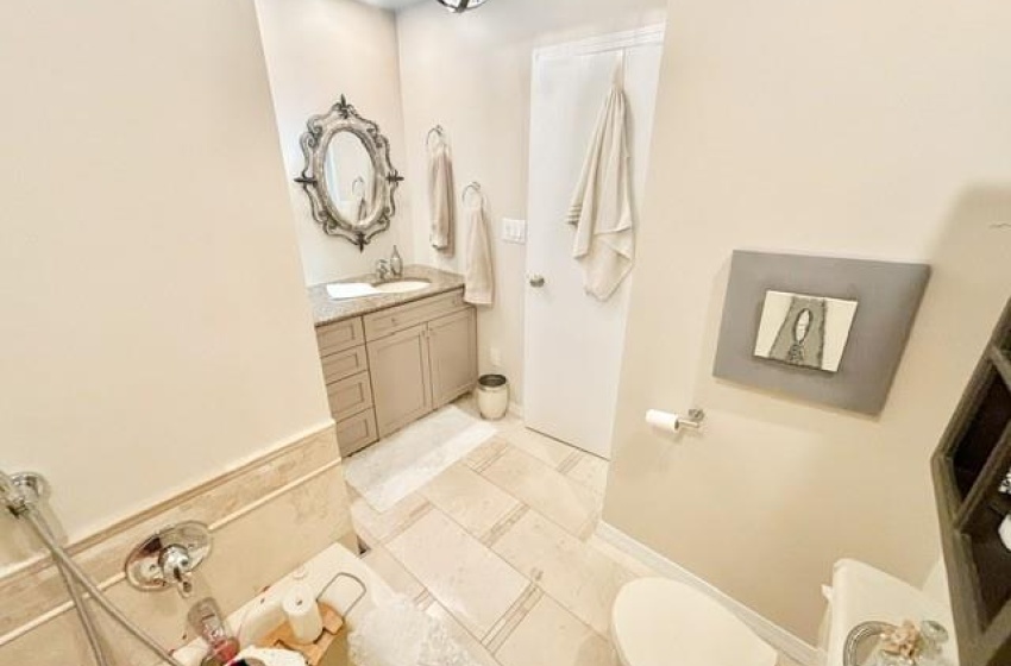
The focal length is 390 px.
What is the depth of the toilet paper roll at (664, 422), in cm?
129.9
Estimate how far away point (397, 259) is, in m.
2.62
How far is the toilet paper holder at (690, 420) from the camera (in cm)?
128.0
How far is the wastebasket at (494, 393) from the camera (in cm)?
258.2
